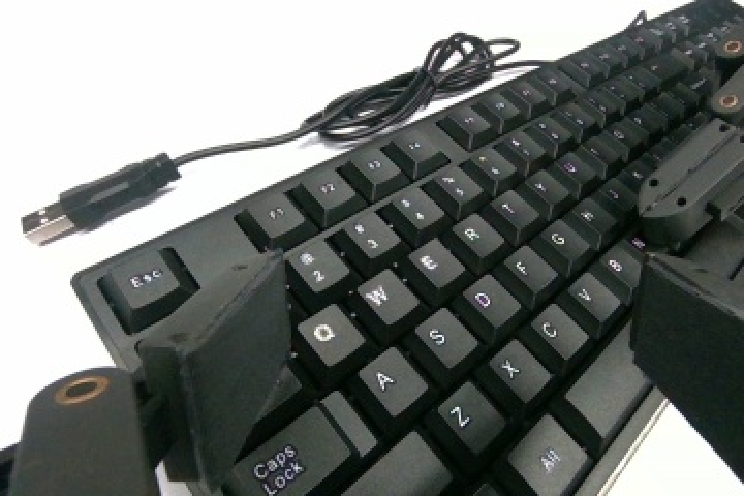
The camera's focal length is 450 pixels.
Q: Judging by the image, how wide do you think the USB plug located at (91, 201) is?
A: ~0.4in.
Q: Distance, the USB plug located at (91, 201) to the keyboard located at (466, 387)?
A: ~5.0in.
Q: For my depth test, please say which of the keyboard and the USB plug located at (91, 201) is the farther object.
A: The USB plug.
